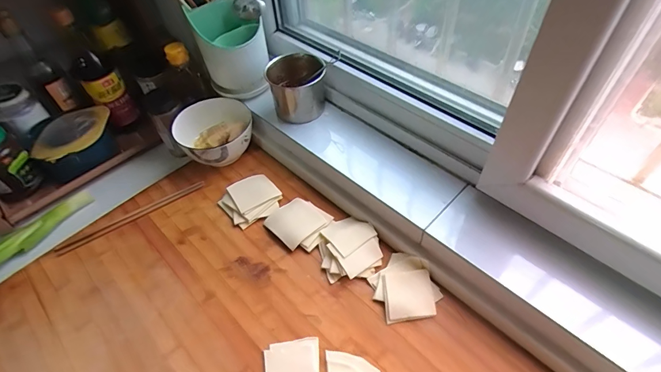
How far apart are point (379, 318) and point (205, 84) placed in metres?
0.492

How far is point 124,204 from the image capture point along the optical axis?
1.995ft

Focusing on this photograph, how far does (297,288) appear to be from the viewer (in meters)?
0.484

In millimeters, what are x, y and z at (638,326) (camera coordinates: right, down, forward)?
(400, 183, 479)

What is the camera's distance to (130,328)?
46.5cm

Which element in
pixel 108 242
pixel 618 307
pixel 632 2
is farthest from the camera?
pixel 108 242

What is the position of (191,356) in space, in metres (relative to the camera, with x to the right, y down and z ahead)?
(-0.166, 0.203, 0.439)

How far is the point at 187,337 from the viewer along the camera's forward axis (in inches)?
17.85

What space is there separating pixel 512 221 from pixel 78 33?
750mm

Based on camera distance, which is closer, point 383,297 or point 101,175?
point 383,297

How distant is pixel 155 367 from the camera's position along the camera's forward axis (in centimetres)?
43.2

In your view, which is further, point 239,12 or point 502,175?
point 239,12

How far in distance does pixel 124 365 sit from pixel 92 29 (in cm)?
53.3

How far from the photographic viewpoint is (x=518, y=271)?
2.693 feet

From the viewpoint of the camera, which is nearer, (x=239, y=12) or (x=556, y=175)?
(x=556, y=175)

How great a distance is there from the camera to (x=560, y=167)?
469mm

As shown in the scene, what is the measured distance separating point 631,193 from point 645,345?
1.360 ft

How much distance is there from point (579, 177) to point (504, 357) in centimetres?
26.1

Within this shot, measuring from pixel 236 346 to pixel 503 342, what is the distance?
0.324 meters

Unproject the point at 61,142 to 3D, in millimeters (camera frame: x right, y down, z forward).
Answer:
(-432, -70, 593)

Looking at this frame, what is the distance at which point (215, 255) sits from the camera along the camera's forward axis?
522 mm

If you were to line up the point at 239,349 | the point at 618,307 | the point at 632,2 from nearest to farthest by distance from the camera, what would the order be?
the point at 632,2 → the point at 239,349 → the point at 618,307

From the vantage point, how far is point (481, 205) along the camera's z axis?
517 millimetres
